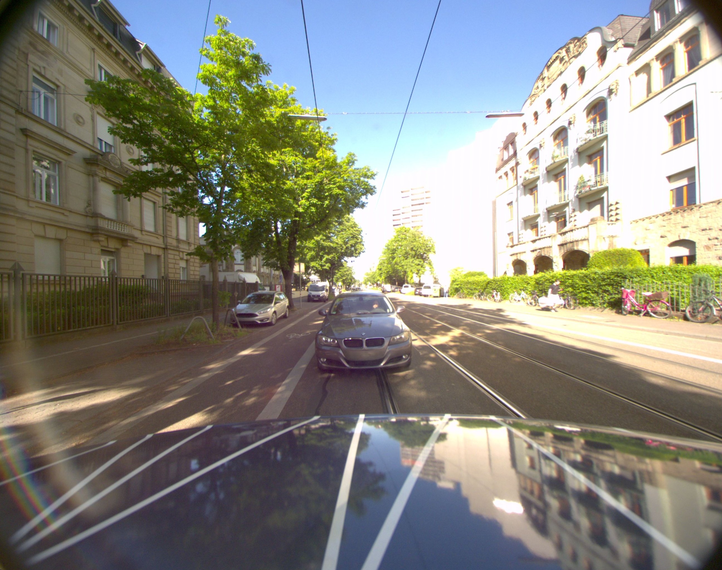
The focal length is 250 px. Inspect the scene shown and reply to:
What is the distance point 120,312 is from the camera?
9.51 metres

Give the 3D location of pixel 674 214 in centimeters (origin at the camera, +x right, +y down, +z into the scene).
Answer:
(1704, -402, 1385)

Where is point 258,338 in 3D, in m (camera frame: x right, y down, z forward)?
(-3.74, 1.82, 9.15)

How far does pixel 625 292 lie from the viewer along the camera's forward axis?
10877mm

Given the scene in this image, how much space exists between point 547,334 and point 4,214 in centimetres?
2105

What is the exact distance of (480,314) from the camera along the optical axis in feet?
46.4

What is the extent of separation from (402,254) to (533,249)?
97.6ft

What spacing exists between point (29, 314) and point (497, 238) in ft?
118

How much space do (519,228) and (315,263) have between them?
939 inches

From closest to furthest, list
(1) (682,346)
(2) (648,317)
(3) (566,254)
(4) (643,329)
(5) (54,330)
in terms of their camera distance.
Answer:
(1) (682,346)
(5) (54,330)
(4) (643,329)
(2) (648,317)
(3) (566,254)

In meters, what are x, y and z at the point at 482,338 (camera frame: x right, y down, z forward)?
(3.67, 1.55, 7.75)

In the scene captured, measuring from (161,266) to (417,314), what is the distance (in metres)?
19.0

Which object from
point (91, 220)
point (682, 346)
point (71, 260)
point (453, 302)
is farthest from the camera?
point (453, 302)

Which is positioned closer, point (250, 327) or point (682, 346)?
point (682, 346)

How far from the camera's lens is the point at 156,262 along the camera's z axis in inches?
748

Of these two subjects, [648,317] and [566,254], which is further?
[566,254]

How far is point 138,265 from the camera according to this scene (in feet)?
55.5

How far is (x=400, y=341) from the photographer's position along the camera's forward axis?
14.2 feet

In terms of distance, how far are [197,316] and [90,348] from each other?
21.2ft

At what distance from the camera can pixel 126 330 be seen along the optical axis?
30.7 feet

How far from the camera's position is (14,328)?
21.0ft

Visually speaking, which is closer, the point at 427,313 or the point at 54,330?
the point at 54,330

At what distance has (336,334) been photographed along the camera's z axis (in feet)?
14.9
